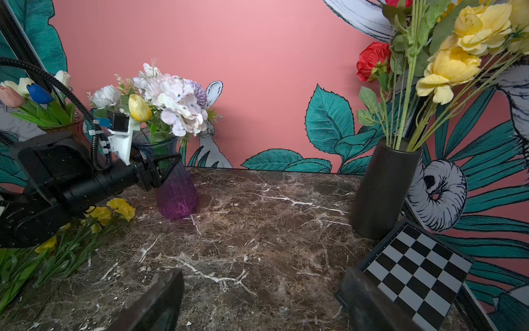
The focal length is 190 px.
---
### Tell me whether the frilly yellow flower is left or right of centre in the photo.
right

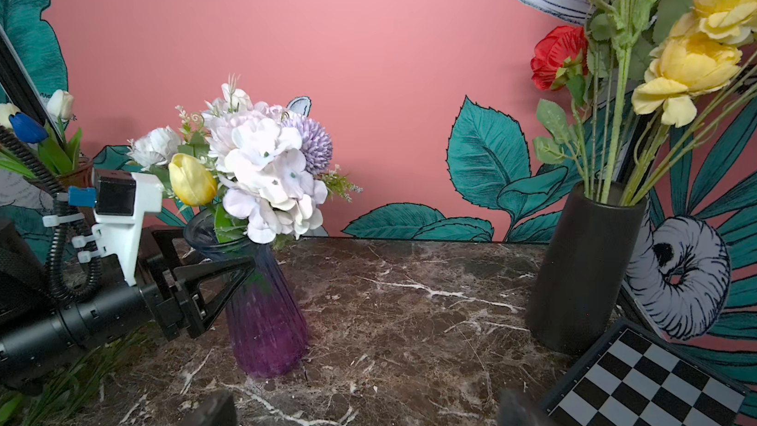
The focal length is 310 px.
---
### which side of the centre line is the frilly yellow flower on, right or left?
right

